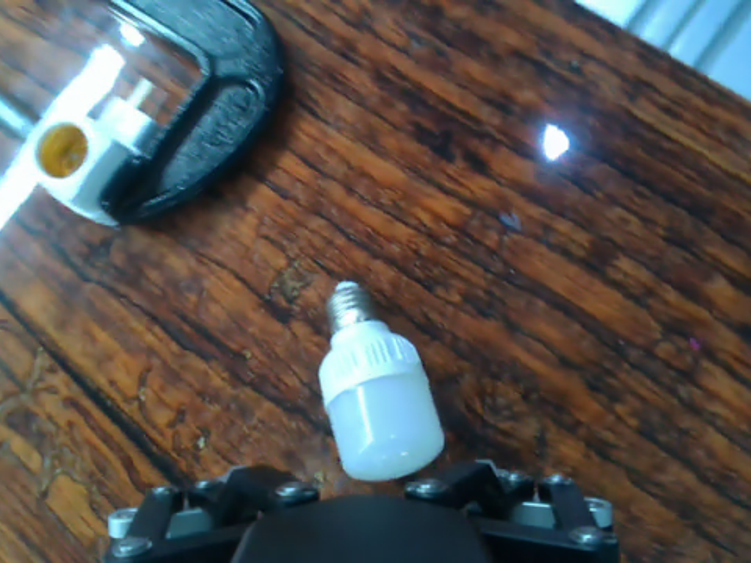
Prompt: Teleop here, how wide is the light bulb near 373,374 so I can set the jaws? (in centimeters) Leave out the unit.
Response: 4.6

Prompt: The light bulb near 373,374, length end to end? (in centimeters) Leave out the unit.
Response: 9.6

